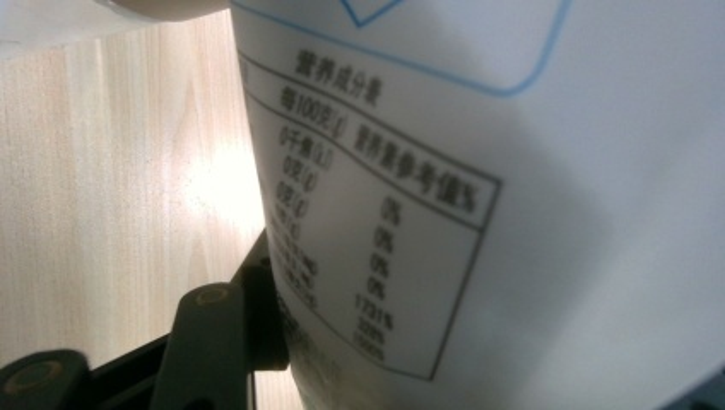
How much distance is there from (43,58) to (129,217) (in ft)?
0.21

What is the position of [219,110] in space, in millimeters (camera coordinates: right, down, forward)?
(-90, -60, 235)

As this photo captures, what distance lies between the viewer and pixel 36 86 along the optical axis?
127 mm

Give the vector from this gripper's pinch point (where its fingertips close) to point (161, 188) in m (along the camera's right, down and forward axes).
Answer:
(-0.106, -0.014, 0.066)

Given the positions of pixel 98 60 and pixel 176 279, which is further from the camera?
pixel 176 279

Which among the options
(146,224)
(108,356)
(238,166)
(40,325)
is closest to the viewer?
(40,325)

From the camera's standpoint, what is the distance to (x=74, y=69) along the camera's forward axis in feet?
0.46

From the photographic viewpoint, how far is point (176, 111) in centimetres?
19.6

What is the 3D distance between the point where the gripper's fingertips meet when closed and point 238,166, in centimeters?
16.9

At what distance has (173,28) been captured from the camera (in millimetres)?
200

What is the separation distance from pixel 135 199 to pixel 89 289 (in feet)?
0.14

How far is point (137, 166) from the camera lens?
16.6cm

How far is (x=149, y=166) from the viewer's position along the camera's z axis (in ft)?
0.57

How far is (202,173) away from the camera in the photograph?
211 millimetres

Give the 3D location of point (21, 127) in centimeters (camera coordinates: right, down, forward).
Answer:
(-11.2, -2.5, 12.1)

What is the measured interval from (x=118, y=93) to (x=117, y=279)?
8.0cm

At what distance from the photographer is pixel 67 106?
13.7 cm

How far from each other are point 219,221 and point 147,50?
9.7 centimetres

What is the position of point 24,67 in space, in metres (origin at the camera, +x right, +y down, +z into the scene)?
(-0.113, -0.046, 0.124)

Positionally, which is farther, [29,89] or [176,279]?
[176,279]

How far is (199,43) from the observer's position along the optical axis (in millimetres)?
222

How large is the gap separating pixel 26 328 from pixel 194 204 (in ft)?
0.31

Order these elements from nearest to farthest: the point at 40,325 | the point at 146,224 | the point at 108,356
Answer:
the point at 40,325 → the point at 108,356 → the point at 146,224

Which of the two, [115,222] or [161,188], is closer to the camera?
[115,222]

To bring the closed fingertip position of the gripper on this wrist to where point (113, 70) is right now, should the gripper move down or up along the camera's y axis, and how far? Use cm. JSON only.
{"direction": "up", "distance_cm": 6.4}
